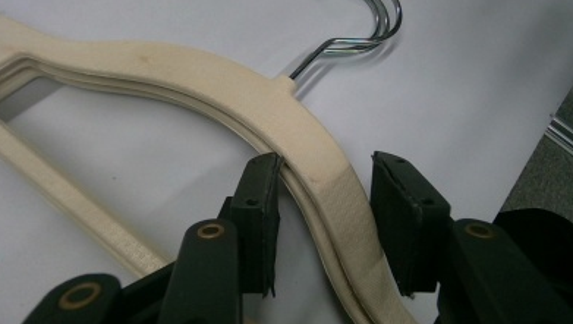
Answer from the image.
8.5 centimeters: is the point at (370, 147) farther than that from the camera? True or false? true
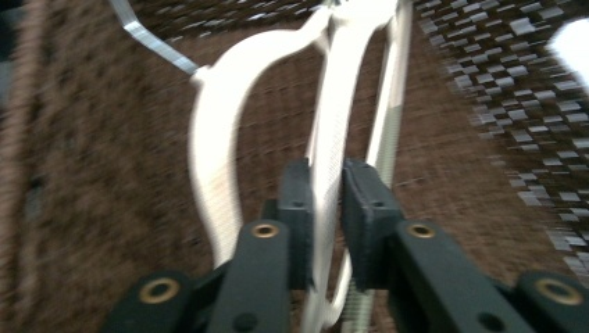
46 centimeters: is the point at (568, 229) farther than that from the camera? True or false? false
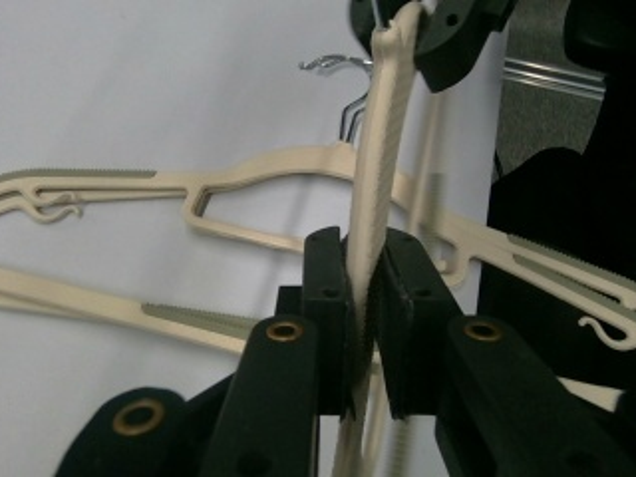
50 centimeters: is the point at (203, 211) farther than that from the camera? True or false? false
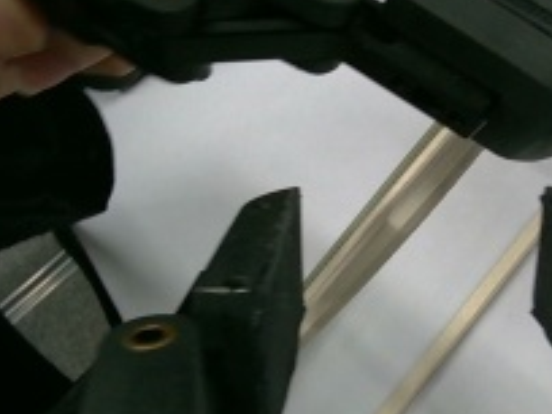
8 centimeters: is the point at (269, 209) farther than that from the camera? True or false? true
